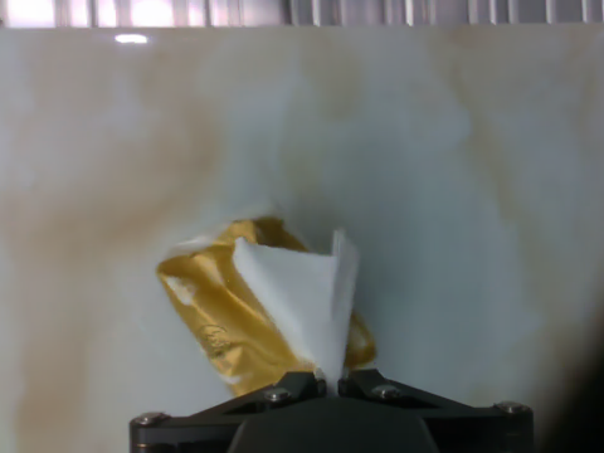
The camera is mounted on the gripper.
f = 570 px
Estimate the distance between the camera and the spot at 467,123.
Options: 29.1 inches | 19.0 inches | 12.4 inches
19.0 inches
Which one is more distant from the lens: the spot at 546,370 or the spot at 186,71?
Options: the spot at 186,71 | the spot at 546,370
the spot at 546,370
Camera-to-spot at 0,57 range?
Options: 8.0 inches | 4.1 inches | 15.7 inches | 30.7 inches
15.7 inches
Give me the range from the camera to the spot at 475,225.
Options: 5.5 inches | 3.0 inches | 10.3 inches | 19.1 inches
19.1 inches
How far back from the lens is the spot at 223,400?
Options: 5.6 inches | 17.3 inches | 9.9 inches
17.3 inches
